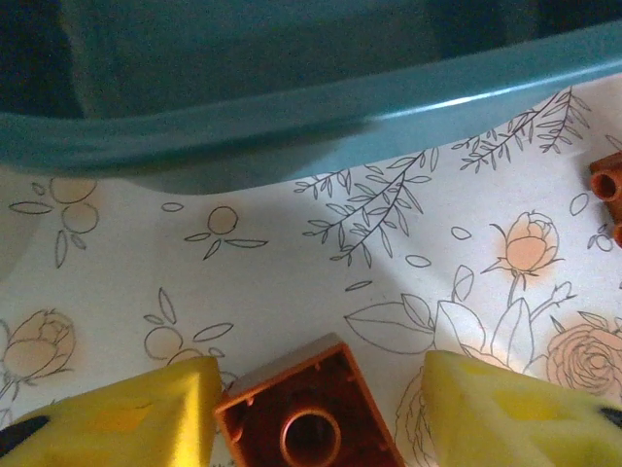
the teal tub located at (293, 108) distance from viewpoint ... 1.7in.
the spot at pixel (430, 143) depth value ... 4.0in.
depth at the table located at (293, 293) ... 4.2in.
straight-line distance the table located at (293, 293) to the spot at pixel (173, 228) ... 1.5in.
camera range to the spot at pixel (561, 281) ... 4.4in.
